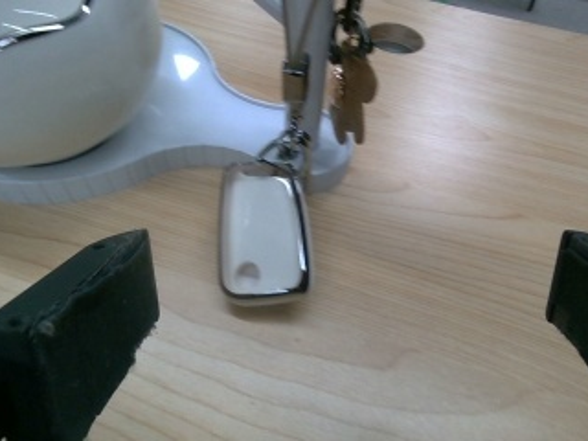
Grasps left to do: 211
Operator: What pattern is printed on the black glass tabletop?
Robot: The tabletop isn't black glass; it has a light wood-grain surface.
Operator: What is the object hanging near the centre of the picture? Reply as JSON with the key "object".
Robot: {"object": "key fob"}
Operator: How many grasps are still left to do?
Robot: There are 211 grasps left to do.
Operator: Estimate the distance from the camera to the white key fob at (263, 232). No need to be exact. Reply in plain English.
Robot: Seen from the camera, the white key fob at (263, 232) lies at a depth of 7 inches.
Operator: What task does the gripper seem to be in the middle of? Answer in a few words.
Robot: Reaching for hanging keys
